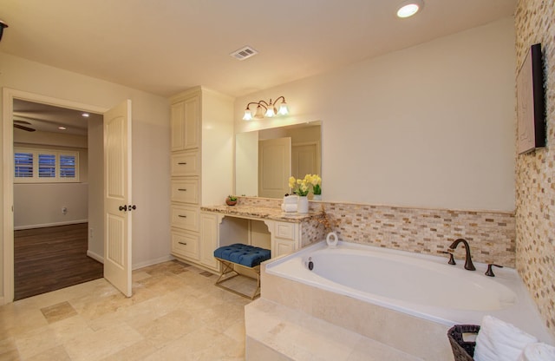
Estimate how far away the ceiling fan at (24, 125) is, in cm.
436.7
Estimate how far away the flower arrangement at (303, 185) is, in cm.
274.6
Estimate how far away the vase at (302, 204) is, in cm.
271.7
